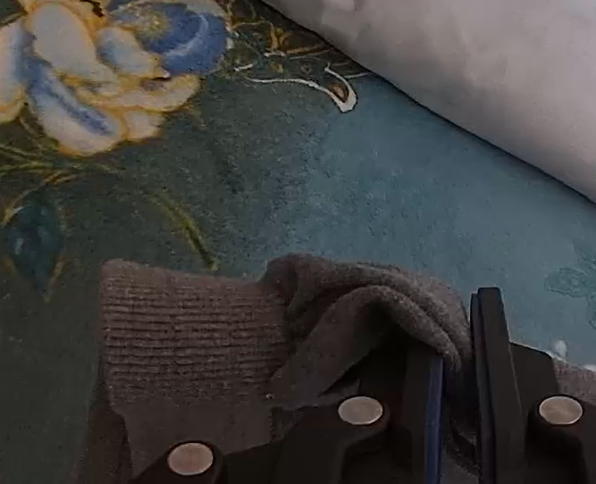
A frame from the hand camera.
Distance of the spot at pixel (208, 71) from the lens? 347 millimetres
How far away does the spot at pixel (423, 439) sit from the point where this was shot? 79 millimetres
Check if the spot at pixel (379, 185) is closer to camera than the spot at pixel (71, 237). No
How far away from the viewer does the spot at pixel (43, 157) sit? 285 millimetres
distance camera the spot at pixel (404, 131) 372 millimetres
